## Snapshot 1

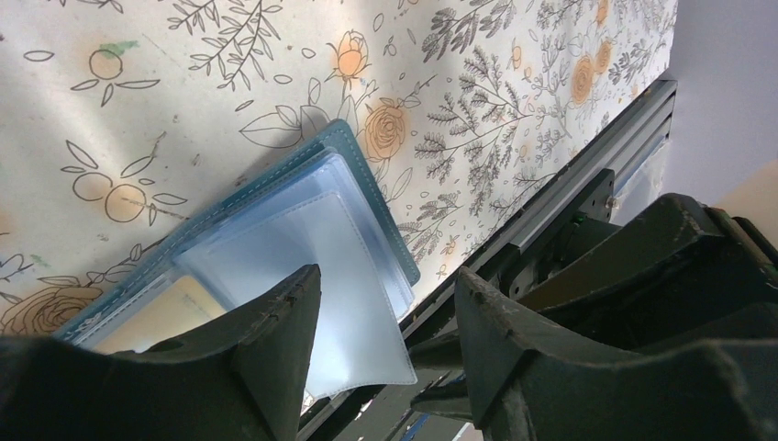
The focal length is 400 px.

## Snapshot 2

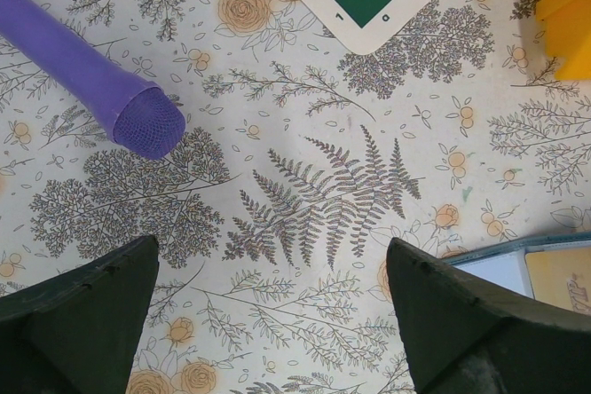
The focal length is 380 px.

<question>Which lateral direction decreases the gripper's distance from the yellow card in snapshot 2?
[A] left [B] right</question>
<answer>B</answer>
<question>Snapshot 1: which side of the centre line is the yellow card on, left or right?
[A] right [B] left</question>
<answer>B</answer>
